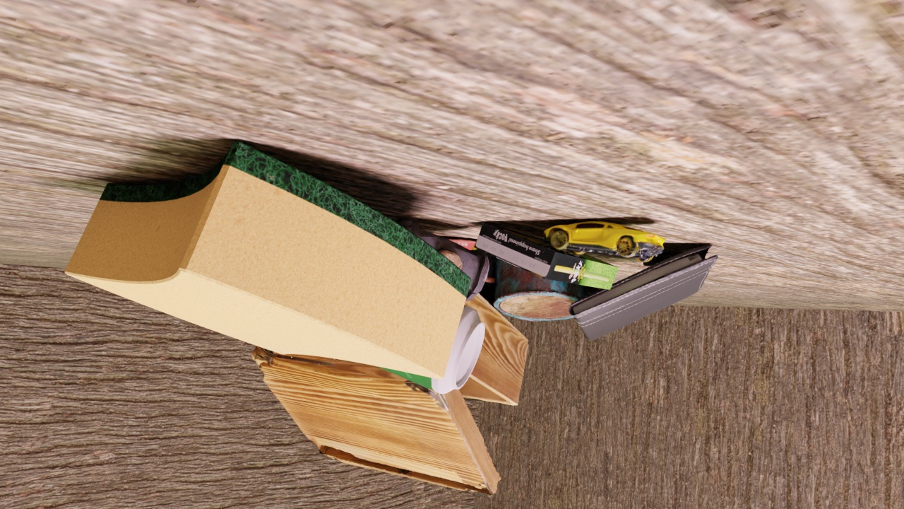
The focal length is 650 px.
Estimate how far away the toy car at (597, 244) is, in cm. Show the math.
Opposite edges: (543, 230), (664, 246)
Actual size ~ 10.5 cm
Apparent size = sqrt((664 - 543)**2 + (246 - 230)**2) = 122 px
Distance from the camera = focal length * actual size / apparent size = 650 * 10.5 / 122 = 55.9 cm
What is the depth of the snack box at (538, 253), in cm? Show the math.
Opposite edges: (478, 237), (613, 283)
Actual size ~ 13.9 cm
Apparent size = sqrt((613 - 478)**2 + (283 - 237)**2) = 143 px
Distance from the camera = focal length * actual size / apparent size = 650 * 13.9 / 143 = 63.2 cm
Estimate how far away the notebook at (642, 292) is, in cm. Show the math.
Opposite edges: (580, 328), (710, 245)
Actual size ~ 18.2 cm
Apparent size = sqrt((710 - 580)**2 + (328 - 245)**2) = 154 px
Distance from the camera = focal length * actual size / apparent size = 650 * 18.2 / 154 = 76.8 cm
